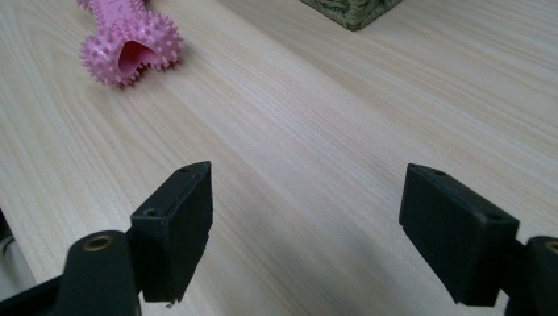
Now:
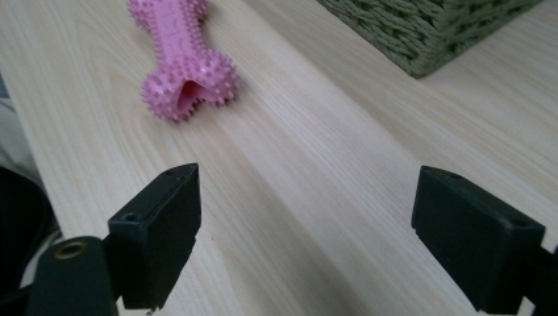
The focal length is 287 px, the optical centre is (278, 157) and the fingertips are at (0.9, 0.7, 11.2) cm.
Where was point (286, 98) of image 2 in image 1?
[230, 57]
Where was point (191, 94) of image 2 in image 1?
[135, 59]
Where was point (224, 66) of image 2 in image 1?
[164, 25]
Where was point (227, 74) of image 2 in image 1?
[167, 32]
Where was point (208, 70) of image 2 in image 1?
[147, 28]
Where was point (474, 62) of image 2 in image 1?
[403, 13]
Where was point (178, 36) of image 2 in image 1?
[117, 3]
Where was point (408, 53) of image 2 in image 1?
[342, 6]
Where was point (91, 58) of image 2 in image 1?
[32, 39]
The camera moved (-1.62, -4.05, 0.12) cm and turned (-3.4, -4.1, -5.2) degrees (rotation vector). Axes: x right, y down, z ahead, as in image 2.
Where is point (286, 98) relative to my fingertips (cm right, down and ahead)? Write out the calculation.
In image 1: (230, 57)
Lens distortion: small
With the camera's turn undone = (230, 57) rotated by (3.4, 4.1, 5.2) degrees = (260, 35)
Parallax in y = 35 - 98 = -63 px
Pixels from centre = 35 - 157 = -122 px
Depth = (focal length * move down - pixels from centre * move ahead) / parallax = (287 * (-4.05) - (-122) * 0.12) / (-63) = (-1162.35 - (-14.64)) / (-63) = -1147.71 / (-63) = 18.2 cm
Right of the camera = (x - centre x) * depth / focal length = (286 - 278) * 18.2 / 287 = 0.5 cm
Down from the camera = (y - centre y) * depth / focal length = (98 - 157) * 18.2 / 287 = -3.7 cm
From the fingertips = (right, down, depth) - fingertips = (0.5, -3.7, 18.2) - (0.9, 0.7, 11.2) = (-0.4, -4.4, 7.0) cm
Between the fingers? no
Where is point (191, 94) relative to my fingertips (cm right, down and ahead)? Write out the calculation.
In image 1: (135, 59)
Lens distortion: small
With the camera's turn undone = (135, 59) rotated by (3.4, 4.1, 5.2) degrees = (167, 31)
Parallax in y = 31 - 94 = -63 px
Pixels from centre = 31 - 157 = -126 px
Depth = (focal length * move down - pixels from centre * move ahead) / parallax = (287 * (-4.05) - (-126) * 0.12) / (-63) = (-1162.35 - (-15.12)) / (-63) = -1147.23 / (-63) = 18.2 cm
Right of the camera = (x - centre x) * depth / focal length = (191 - 278) * 18.2 / 287 = -5.5 cm
Down from the camera = (y - centre y) * depth / focal length = (94 - 157) * 18.2 / 287 = -4.0 cm
From the fingertips = (right, down, depth) - fingertips = (-5.5, -4.0, 18.2) - (0.9, 0.7, 11.2) = (-6.4, -4.7, 7.0) cm
Between the fingers? no
